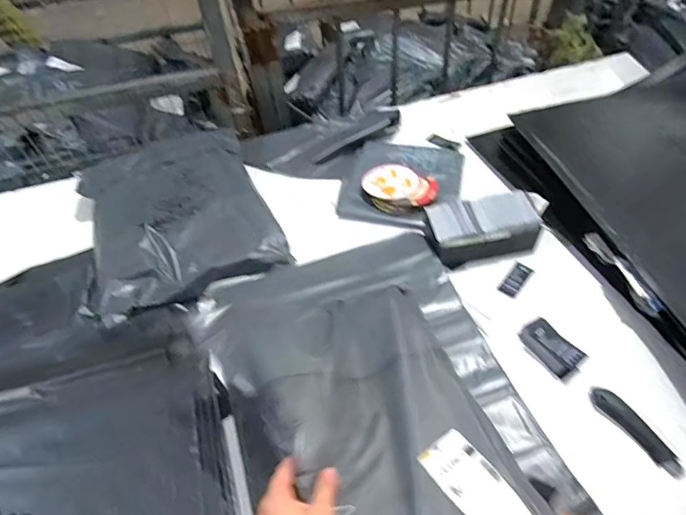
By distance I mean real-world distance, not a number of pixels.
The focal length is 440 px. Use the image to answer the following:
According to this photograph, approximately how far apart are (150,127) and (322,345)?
1.433 m

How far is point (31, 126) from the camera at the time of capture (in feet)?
5.200

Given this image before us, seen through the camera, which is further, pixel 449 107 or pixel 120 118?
pixel 120 118

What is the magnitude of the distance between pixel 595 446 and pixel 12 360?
96.2 cm

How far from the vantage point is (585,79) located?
1239 mm

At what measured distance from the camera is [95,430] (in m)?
0.703

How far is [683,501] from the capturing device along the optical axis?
591mm

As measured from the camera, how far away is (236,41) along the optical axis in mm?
1140

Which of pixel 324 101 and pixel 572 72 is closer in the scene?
pixel 572 72

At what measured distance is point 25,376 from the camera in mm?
764

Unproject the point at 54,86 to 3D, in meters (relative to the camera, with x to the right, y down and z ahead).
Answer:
(-1.102, -0.656, 1.736)

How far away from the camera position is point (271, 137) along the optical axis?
114.9 cm

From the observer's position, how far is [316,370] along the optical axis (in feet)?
1.842

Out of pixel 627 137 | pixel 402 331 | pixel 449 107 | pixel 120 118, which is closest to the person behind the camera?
pixel 402 331

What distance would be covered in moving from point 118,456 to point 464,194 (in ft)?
2.731

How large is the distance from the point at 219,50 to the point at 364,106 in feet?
2.539

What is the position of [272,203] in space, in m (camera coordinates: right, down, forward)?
(-0.161, -0.124, 1.020)

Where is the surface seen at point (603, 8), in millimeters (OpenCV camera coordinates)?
(1337, -1280, 2198)

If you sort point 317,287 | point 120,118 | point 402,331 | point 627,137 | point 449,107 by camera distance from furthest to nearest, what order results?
point 120,118, point 449,107, point 627,137, point 317,287, point 402,331

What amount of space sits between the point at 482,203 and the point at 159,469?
2.342 feet

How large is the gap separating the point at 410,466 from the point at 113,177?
88.3 centimetres

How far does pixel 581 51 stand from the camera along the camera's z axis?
1.271m
